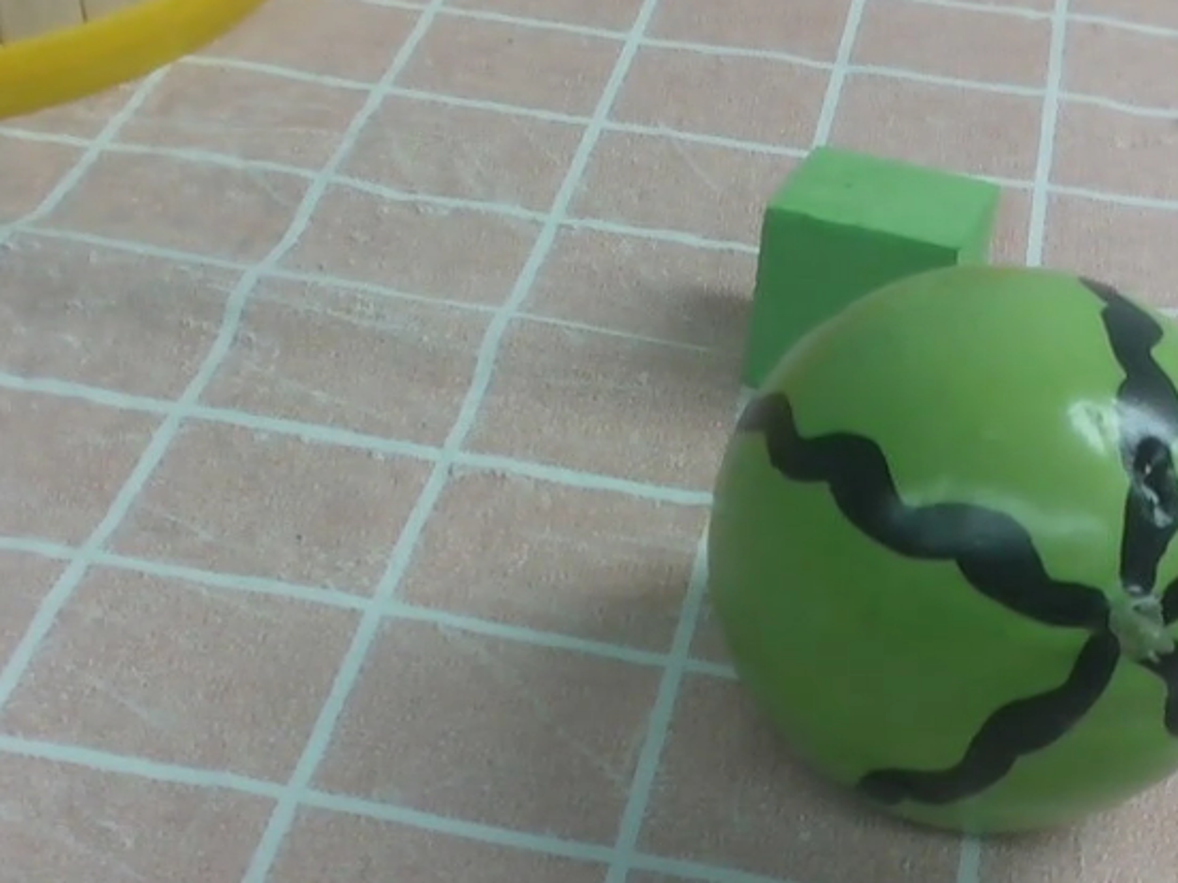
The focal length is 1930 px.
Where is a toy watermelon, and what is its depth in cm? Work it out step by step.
Position in the image: (995, 538)
Edge pixels: (858, 785), (1139, 304)
Apparent size = sqrt((1139 - 858)^2 + (785 - 304)^2) = 557 px
Physical size: about 7.2 cm
Distance = focal length * physical size / apparent size = 1930 * 7.2 / 557 = 24.9 cm
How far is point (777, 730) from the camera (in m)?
0.274
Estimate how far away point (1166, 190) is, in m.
0.408
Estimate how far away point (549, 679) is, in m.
0.300
